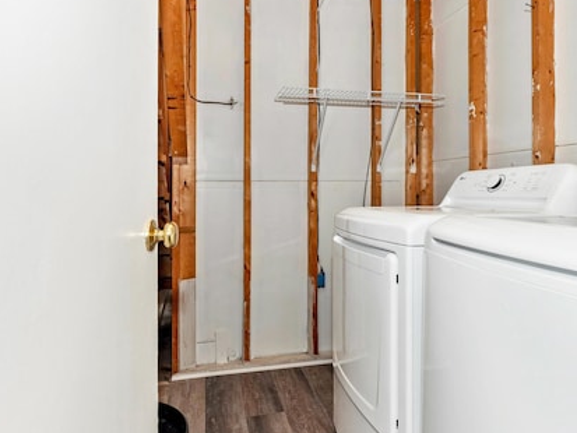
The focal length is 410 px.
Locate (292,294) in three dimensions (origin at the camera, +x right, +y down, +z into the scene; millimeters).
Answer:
(31, 490, 2694)

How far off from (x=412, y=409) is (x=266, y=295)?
1.54 meters

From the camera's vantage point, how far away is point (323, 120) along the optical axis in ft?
8.66

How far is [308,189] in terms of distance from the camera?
105 inches

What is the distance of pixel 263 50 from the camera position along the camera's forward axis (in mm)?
2523

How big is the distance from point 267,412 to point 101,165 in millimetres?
1818

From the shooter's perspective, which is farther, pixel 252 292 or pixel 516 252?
pixel 252 292

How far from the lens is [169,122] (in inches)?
86.4

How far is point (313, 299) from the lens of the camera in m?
2.70

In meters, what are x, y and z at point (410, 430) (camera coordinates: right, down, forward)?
(0.35, 0.61, 1.22)

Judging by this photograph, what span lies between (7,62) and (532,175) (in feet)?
5.42

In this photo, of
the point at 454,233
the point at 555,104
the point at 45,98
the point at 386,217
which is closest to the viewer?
the point at 45,98

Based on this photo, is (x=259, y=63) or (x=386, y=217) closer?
(x=386, y=217)

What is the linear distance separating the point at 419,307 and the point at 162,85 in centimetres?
154

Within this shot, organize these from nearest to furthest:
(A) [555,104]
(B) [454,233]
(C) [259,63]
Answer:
(B) [454,233]
(A) [555,104]
(C) [259,63]

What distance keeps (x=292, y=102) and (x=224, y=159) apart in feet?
1.90

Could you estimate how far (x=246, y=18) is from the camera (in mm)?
2472

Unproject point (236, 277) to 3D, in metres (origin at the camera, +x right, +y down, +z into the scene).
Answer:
(-0.32, 0.37, 2.63)

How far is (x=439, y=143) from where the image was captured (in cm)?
258

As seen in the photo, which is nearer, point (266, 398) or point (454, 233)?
point (454, 233)

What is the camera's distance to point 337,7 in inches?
102

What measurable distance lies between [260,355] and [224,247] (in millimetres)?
719

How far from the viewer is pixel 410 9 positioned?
2657 mm
